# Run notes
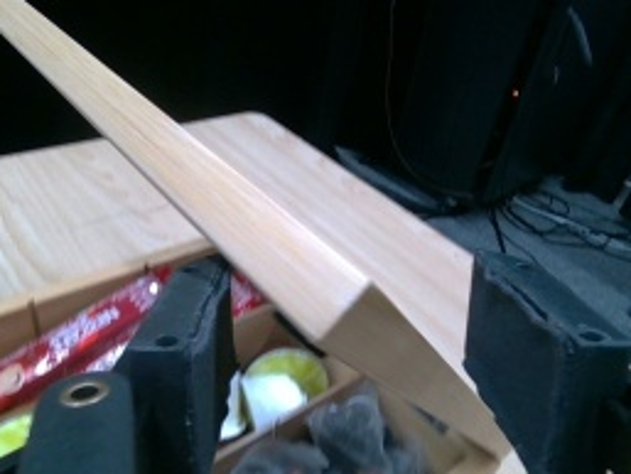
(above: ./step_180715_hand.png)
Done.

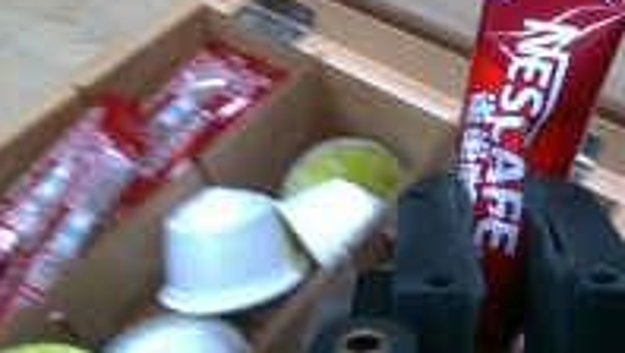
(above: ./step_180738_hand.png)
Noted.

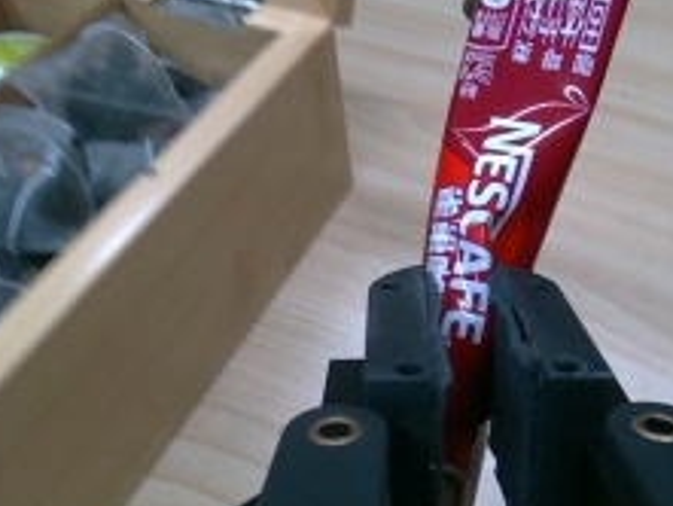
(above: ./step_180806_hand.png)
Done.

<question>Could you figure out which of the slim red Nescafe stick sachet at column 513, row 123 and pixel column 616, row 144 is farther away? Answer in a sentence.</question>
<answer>Of the pair the slim red Nescafe stick sachet at column 513, row 123 and pixel column 616, row 144, the one farther out is pixel column 616, row 144.</answer>
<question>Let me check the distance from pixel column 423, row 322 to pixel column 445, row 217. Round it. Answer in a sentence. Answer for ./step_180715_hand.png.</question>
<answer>A straight line from pixel column 423, row 322 to pixel column 445, row 217 would be 145 cm long.</answer>
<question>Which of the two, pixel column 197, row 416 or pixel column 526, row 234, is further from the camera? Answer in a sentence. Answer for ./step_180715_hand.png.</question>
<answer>Comparing how far pixel column 197, row 416 and pixel column 526, row 234 are from the camera, the farther is pixel column 526, row 234.</answer>
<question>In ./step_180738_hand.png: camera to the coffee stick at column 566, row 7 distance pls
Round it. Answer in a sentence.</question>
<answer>The distance between the camera and the coffee stick at column 566, row 7 comes out to 9 cm.</answer>
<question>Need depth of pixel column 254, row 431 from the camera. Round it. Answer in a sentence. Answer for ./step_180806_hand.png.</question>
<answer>The image puts pixel column 254, row 431 at a depth of 21 cm.</answer>
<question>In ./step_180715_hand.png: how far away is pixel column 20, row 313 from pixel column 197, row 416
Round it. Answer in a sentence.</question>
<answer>As the crow flies, pixel column 197, row 416 to pixel column 20, row 313 is 26 cm.</answer>
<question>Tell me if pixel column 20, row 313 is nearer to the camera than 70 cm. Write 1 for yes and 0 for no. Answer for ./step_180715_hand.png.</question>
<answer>1</answer>
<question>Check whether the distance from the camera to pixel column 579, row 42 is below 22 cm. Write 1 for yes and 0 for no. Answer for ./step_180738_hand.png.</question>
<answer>1</answer>
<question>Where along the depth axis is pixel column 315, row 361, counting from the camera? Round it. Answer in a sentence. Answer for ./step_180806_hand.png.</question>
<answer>Pixel column 315, row 361 sits 22 cm from the camera.</answer>
